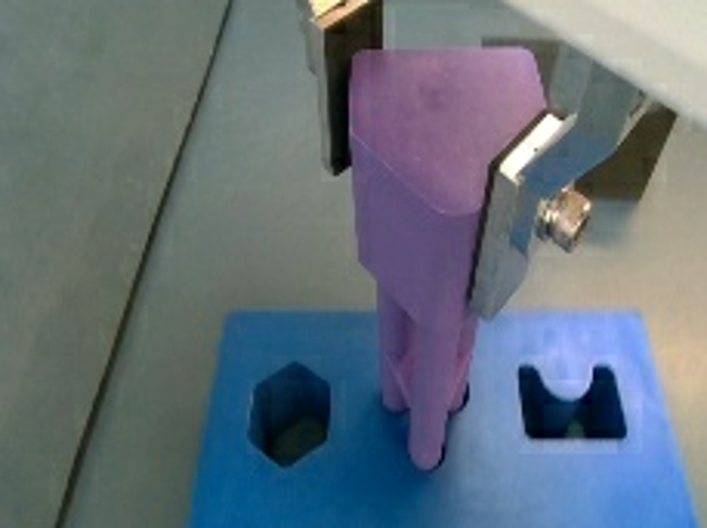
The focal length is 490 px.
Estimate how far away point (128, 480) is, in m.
0.276
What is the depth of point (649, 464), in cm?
22.3
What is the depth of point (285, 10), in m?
0.488
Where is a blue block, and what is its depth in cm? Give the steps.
Position in the image: (581, 523)
Opposite edges: (196, 506), (690, 506)
Apparent size = 690 − 196 = 494 px
Actual size ≈ 22.2 cm
Depth = focal length × actual size ÷ apparent size = 490 × 22.2 ÷ 494 = 22.0 cm
